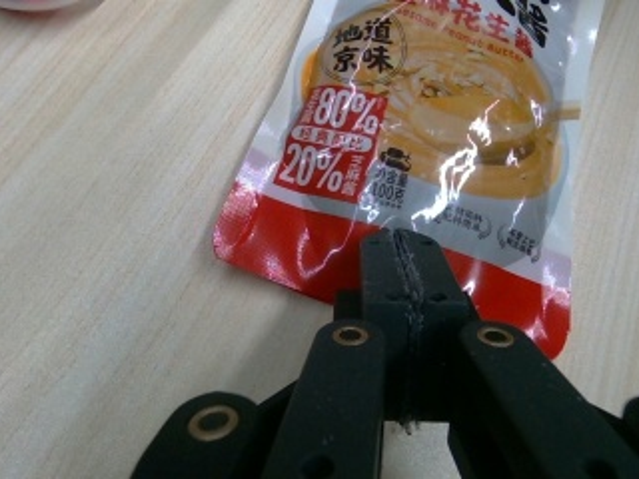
[request] Work out how far the surface at x=628, y=110 is from the camera's viewpoint. Give it in metres. Digits only.
[reply] 0.141
[request] Between the surface at x=262, y=20 and the surface at x=302, y=326, which is at greater depth?
[reply] surface at x=262, y=20
[request] What's the distance from my viewpoint to the surface at x=278, y=126, in metres? Digits only.
[reply] 0.121
[request] please estimate depth for the surface at x=348, y=248
Give it in metres. Digits only.
[reply] 0.098
[request] What's the camera depth reading for the surface at x=272, y=364, in metres? Digits only.
[reply] 0.105
